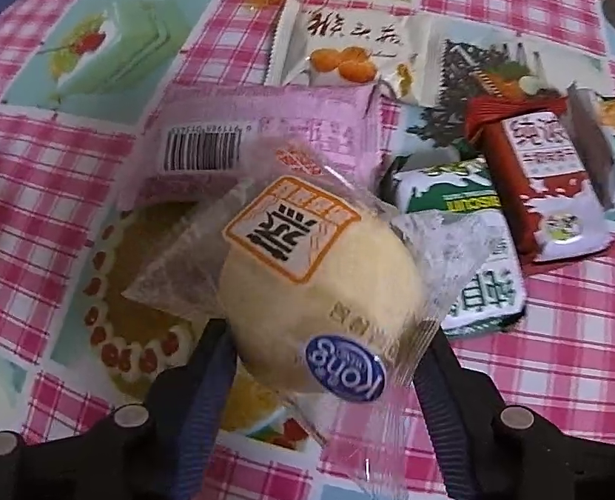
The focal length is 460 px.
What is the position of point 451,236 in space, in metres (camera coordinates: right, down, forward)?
(0.050, -0.004, 0.153)

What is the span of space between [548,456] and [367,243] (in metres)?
0.06

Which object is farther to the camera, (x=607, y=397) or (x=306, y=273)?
(x=607, y=397)

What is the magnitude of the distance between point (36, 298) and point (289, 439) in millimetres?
130

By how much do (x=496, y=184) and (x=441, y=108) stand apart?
0.200ft

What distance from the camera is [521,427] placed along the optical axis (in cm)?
7.2

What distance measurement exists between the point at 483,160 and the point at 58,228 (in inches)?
7.72

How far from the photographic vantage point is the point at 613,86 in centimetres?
21.2

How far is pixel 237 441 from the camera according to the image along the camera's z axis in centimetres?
15.9

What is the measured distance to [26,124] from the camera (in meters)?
0.23

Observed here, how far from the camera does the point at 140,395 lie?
16.7cm

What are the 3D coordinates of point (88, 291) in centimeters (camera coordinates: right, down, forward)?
(-9.7, 2.0, 18.5)

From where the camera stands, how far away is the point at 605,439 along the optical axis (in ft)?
0.48

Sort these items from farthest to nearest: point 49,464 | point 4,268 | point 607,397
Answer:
point 4,268 > point 607,397 > point 49,464

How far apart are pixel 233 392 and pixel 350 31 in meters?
0.18

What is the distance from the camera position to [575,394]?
15.5 cm

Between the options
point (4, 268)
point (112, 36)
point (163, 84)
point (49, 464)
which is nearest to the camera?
point (49, 464)

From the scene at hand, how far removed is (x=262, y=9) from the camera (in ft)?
0.82

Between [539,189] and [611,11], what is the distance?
19.8 centimetres

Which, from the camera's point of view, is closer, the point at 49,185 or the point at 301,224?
the point at 301,224

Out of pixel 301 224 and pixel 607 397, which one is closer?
pixel 301 224

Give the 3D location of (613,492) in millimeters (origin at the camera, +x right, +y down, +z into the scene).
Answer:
(55, 46, 60)

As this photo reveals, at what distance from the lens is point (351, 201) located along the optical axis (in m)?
0.11
